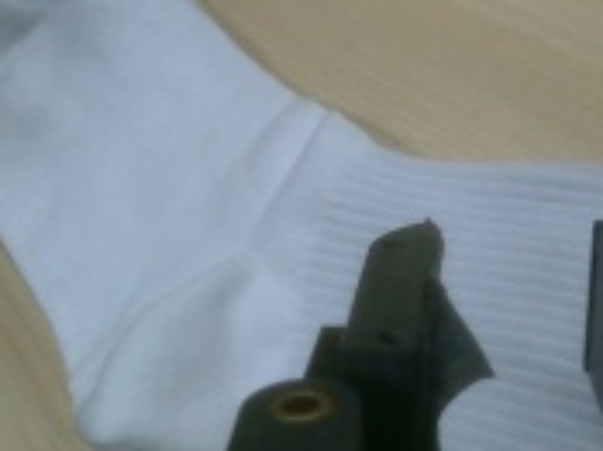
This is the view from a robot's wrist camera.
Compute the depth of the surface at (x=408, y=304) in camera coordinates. 7.7 centimetres.
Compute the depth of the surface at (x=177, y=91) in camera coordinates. 21.7 centimetres.
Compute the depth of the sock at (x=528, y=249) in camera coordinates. 14.6 centimetres.
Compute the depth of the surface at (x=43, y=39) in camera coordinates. 25.4 centimetres.
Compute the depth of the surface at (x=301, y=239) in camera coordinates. 17.2 centimetres.
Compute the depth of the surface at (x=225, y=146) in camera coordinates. 20.0 centimetres.
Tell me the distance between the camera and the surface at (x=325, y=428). 6.5 centimetres.
